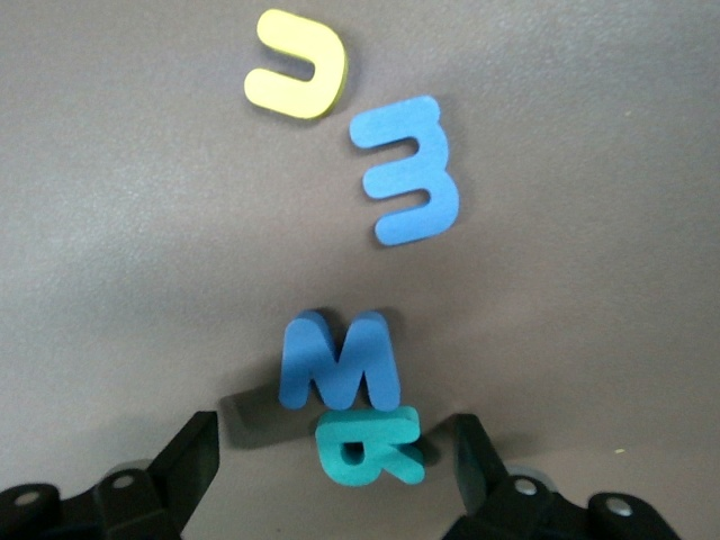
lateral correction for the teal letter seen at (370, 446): Right 0.5 inches
